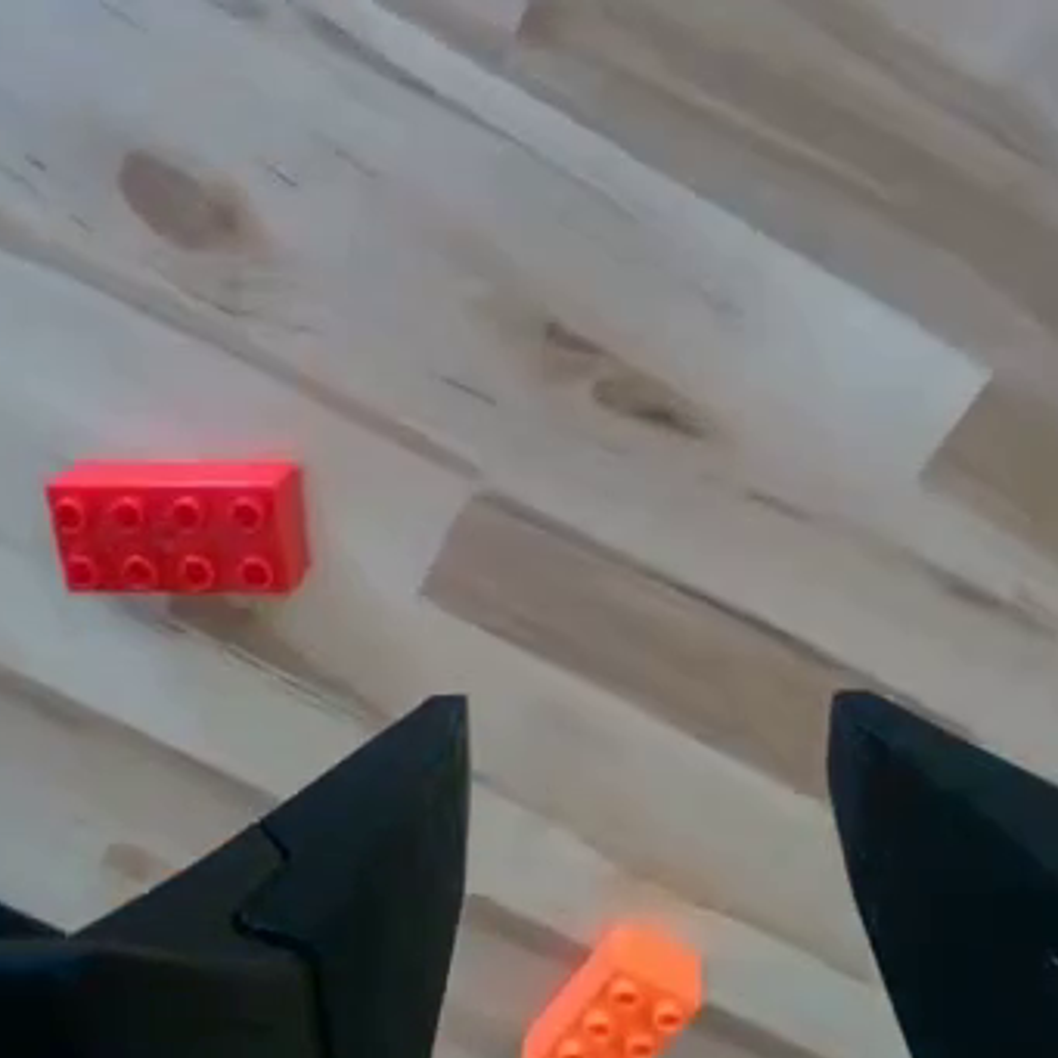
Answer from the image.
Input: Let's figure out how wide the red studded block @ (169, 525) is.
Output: About 36 millimeters.
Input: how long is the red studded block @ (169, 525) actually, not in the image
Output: around 66 millimeters
